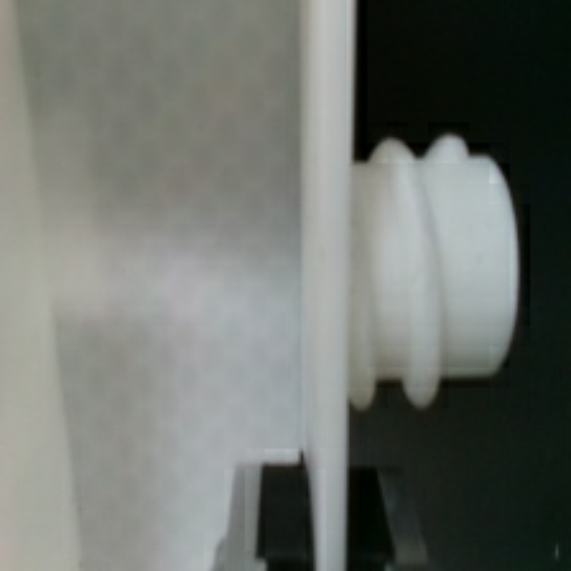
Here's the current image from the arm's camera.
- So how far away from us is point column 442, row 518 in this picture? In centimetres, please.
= 11.1
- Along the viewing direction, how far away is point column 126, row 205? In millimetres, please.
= 92
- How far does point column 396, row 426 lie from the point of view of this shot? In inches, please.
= 4.1
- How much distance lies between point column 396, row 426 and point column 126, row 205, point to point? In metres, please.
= 0.073
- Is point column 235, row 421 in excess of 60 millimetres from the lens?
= Yes.
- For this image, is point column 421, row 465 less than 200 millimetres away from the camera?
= Yes.
